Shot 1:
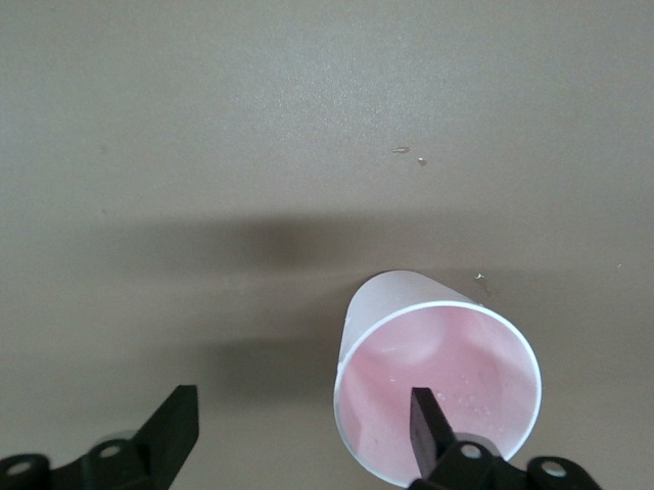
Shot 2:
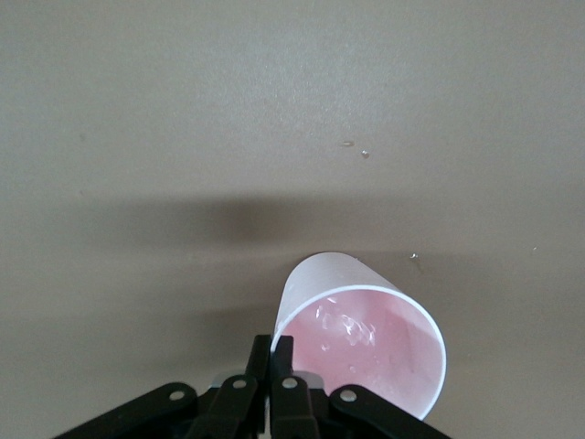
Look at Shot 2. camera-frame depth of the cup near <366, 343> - 8 in
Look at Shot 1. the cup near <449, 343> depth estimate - 8 in
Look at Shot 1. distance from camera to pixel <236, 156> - 8 in
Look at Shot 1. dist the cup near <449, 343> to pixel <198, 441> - 6 in
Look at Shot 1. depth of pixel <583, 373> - 9 in
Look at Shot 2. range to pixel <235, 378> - 5 in
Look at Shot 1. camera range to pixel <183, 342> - 9 in
